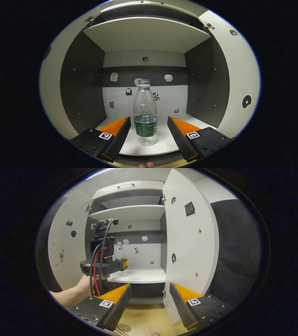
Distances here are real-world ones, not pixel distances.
the spot at (136, 266) to the spot at (174, 229) straight line	0.455 meters
lens-to-spot at (159, 225) distance	0.607 meters
the spot at (136, 266) camera range	0.598 meters
the spot at (197, 226) camera depth	0.123 meters
